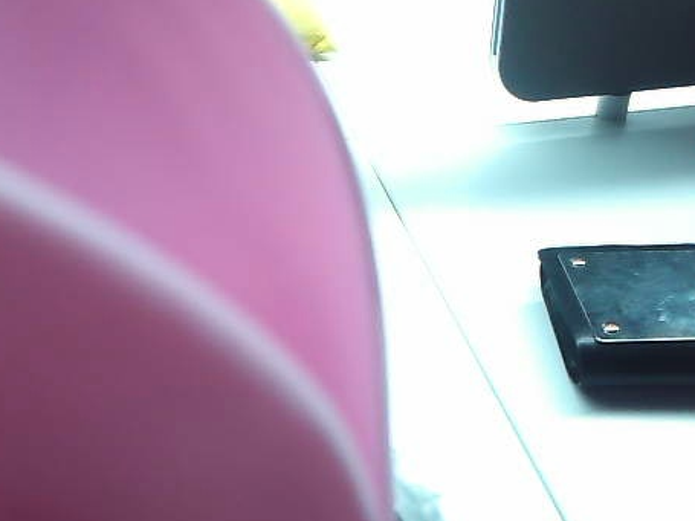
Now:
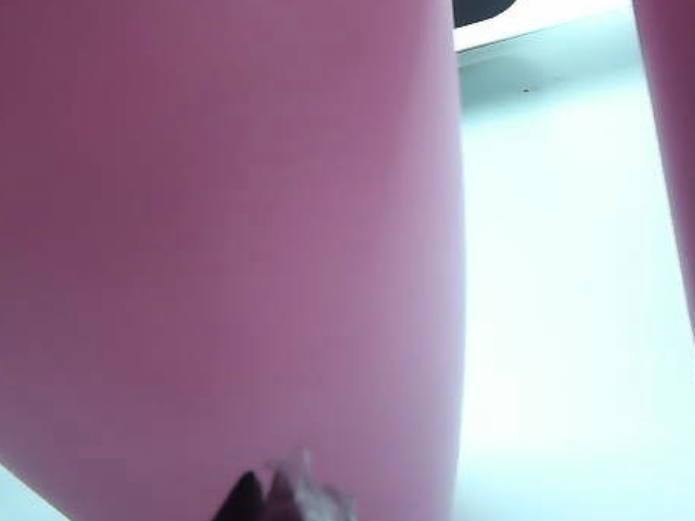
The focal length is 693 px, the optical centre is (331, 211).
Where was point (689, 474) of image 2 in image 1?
out of view
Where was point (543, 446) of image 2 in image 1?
out of view
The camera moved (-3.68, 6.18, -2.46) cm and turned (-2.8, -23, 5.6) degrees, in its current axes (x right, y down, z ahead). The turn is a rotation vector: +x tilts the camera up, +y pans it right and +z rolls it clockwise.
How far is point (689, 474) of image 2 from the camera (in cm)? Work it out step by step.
Match in image 1: out of view, so can't triangulate
Depth by eye ≈ 19.5 cm
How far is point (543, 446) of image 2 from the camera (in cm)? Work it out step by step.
Match in image 1: out of view, so can't triangulate
Depth by eye ≈ 21.7 cm
